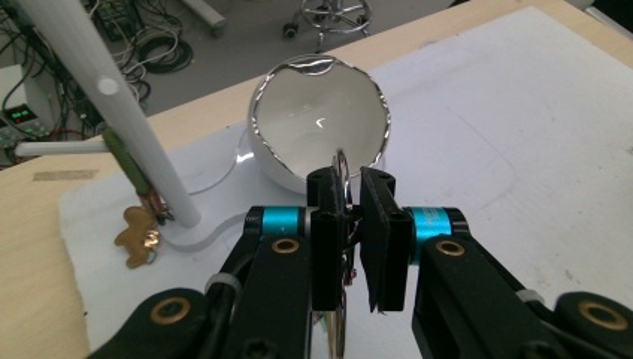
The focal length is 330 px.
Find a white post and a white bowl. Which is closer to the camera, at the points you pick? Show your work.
White post: pixel (60, 18), depth ≈ 13.5 cm
White bowl: pixel (320, 111), depth ≈ 35.4 cm
Comparison: 13.5 < 35.4
Answer: white post
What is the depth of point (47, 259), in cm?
32.0
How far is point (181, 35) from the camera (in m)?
1.46
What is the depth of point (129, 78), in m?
1.29
